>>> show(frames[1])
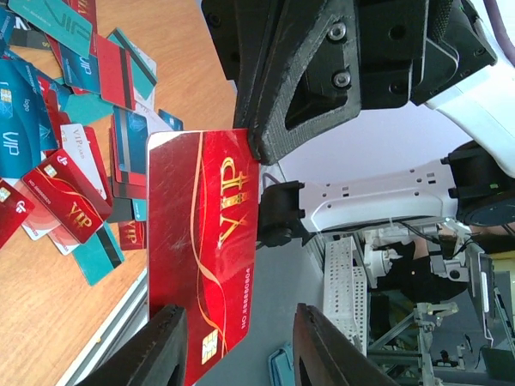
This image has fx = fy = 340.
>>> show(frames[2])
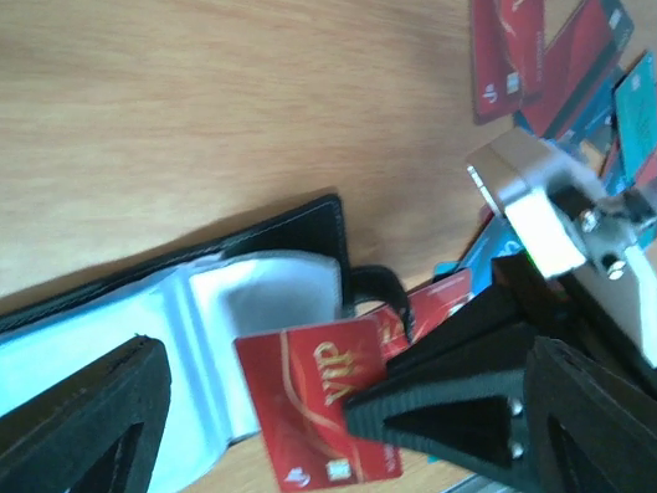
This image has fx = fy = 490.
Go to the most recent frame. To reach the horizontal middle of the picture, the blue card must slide left.
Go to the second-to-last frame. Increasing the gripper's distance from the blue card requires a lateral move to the right.
